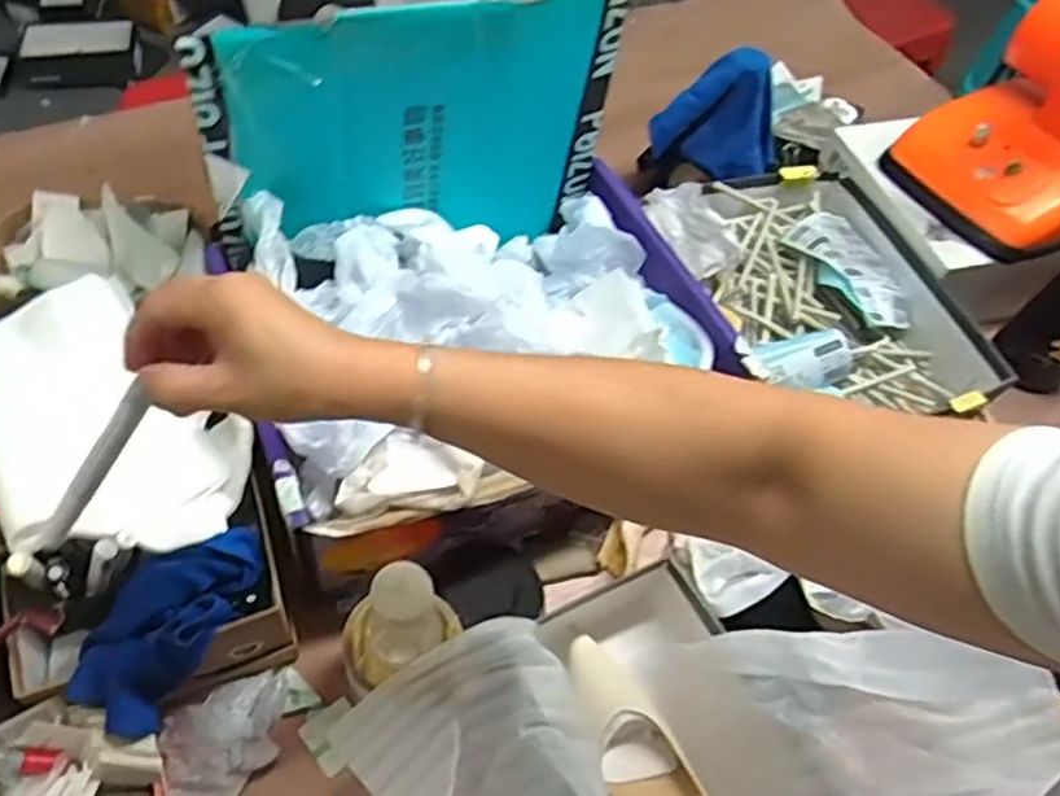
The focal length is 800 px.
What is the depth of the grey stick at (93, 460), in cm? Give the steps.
Edge pixels: (144, 389), (44, 552)
Actual size ≈ 10.8 cm
Apparent size = sqrt((144 - 44)^2 + (552 - 389)^2) = 191 px
Depth = focal length * actual size / apparent size = 800 * 10.8 / 191 = 45.2 cm
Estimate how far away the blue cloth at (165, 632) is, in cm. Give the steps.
Edge pixels: (252, 528), (106, 731)
Actual size ≈ 17.9 cm
Apparent size = sqrt((252 - 106)^2 + (731 - 528)^2) = 250 px
Depth = focal length * actual size / apparent size = 800 * 17.9 / 250 = 57.3 cm
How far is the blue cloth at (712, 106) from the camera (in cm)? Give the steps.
Edge pixels: (733, 50), (733, 179)
Actual size ≈ 14.0 cm
Apparent size = 179 - 50 = 129 px
Depth = focal length * actual size / apparent size = 800 * 14.0 / 129 = 86.8 cm
